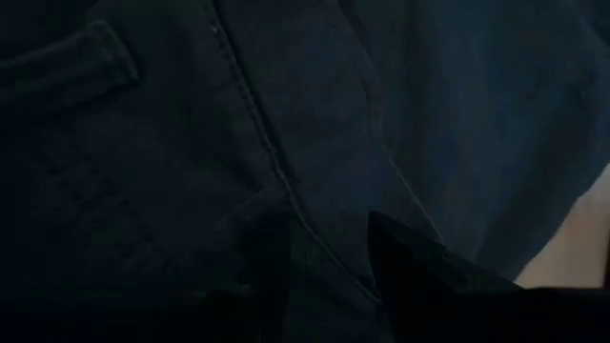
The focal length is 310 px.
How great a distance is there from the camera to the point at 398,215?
0.503 ft

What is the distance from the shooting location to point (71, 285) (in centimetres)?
8.6

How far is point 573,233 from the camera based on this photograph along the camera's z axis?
0.884ft

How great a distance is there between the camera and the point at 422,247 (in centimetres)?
7.8

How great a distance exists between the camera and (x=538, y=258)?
23.6 cm

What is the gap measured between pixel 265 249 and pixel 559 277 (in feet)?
0.94

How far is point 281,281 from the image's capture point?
0.277 ft

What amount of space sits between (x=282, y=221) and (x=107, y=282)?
0.178 feet

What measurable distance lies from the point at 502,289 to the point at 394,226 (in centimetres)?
3.7

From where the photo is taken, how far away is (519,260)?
0.22 m

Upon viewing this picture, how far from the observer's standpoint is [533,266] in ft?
0.76

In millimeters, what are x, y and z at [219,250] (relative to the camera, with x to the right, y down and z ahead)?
(-30, 26, 105)

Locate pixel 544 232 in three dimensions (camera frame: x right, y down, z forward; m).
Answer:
(0.187, 0.045, 0.241)

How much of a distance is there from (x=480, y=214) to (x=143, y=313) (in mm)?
215

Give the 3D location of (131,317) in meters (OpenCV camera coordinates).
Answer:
(-0.021, 0.017, 0.036)

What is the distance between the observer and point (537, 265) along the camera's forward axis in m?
0.23
